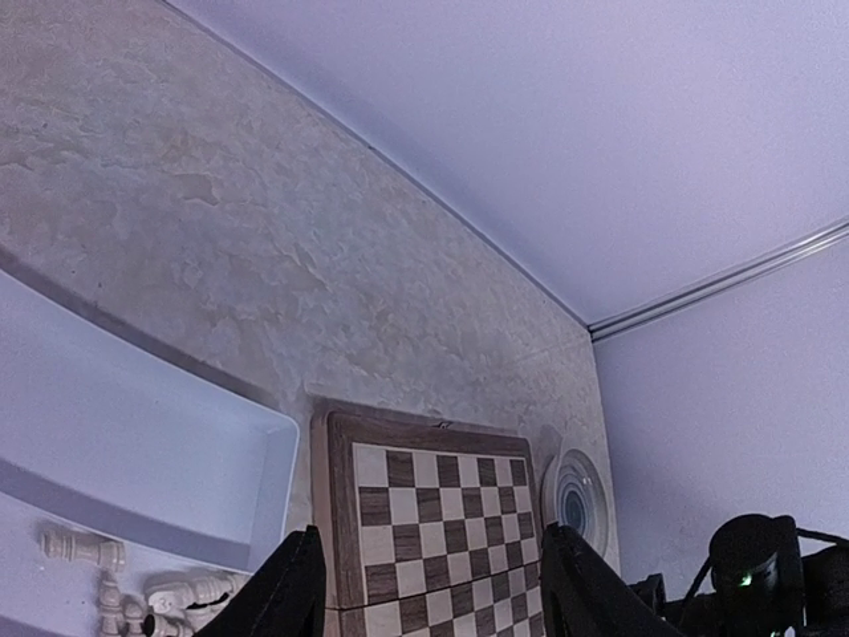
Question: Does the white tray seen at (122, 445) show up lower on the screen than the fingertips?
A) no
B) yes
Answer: A

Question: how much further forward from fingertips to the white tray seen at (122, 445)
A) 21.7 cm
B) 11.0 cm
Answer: B

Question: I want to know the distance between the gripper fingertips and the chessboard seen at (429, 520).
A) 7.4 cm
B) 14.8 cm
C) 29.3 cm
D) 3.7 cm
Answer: C

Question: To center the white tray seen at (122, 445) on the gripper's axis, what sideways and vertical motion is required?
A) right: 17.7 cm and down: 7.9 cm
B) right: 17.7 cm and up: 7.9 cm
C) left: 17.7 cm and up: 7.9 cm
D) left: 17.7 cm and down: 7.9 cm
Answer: D

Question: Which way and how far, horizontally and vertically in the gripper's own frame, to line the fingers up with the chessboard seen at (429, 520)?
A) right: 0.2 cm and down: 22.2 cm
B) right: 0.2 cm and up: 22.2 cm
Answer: A

